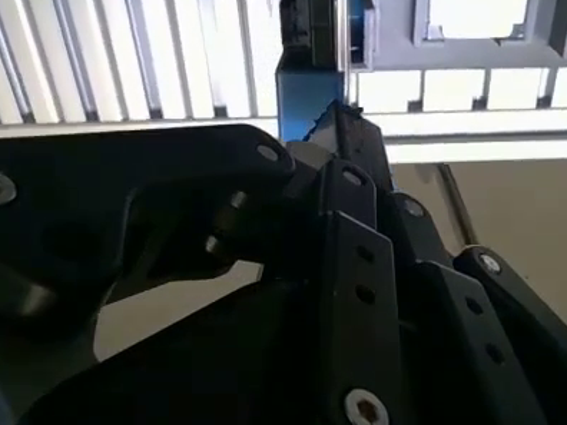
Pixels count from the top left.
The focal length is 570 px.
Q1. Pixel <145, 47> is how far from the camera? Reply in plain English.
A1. Pixel <145, 47> is at a depth of 329 millimetres.

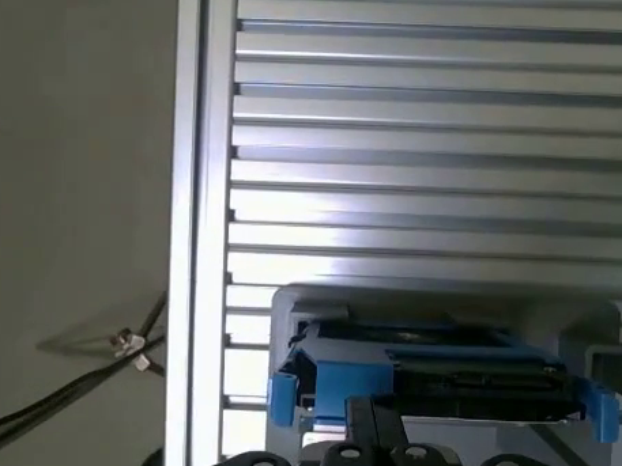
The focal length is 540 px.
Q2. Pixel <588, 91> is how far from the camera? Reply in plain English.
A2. Pixel <588, 91> is at a depth of 331 millimetres.

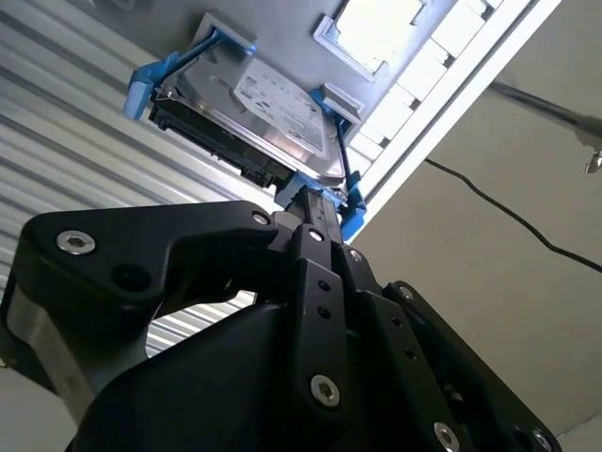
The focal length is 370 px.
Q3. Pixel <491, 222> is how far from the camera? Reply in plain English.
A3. Pixel <491, 222> is at a depth of 1327 millimetres.

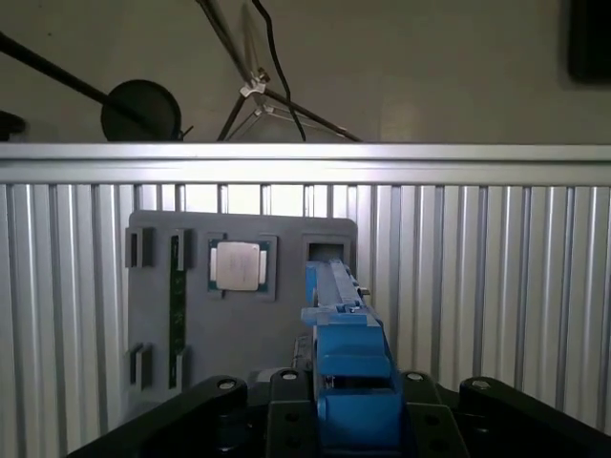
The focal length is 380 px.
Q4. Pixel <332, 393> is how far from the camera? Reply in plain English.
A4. Pixel <332, 393> is at a depth of 98 millimetres.

